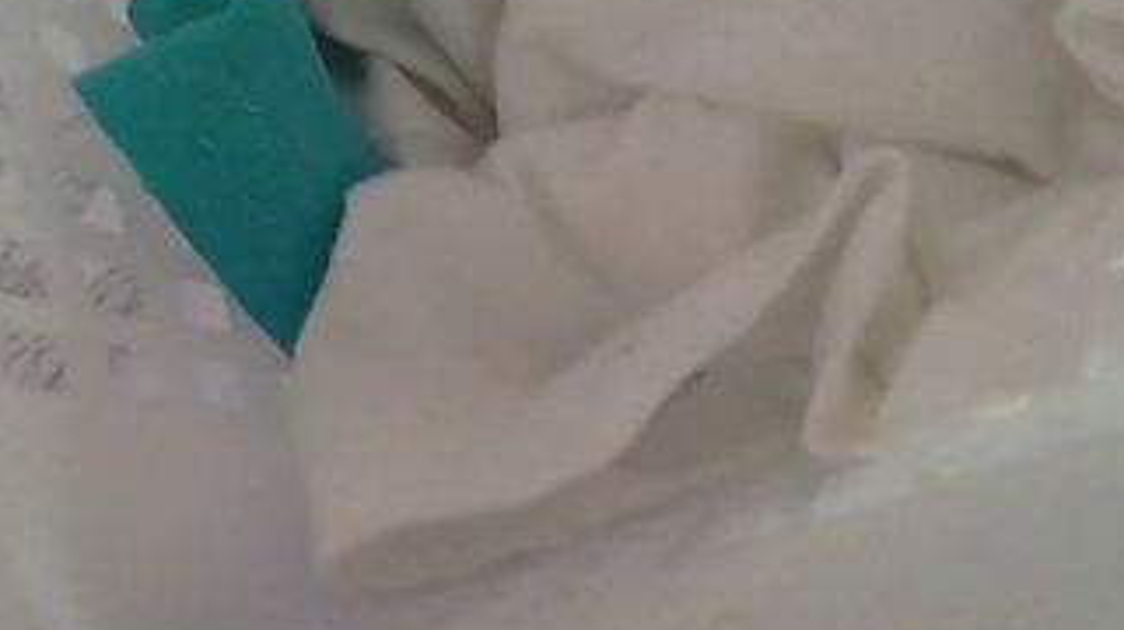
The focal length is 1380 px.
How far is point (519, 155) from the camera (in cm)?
16.3
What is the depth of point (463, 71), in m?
0.172
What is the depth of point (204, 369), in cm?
15.6
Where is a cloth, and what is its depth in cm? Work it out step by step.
Position in the image: (232, 127)
Endpoints: (161, 201), (328, 74)
Apparent size = √((328 − 161)² + (201 − 74)²) = 210 px
Actual size ≈ 2.4 cm
Distance from the camera = focal length × actual size / apparent size = 1380 × 2.4 / 210 = 15.8 cm
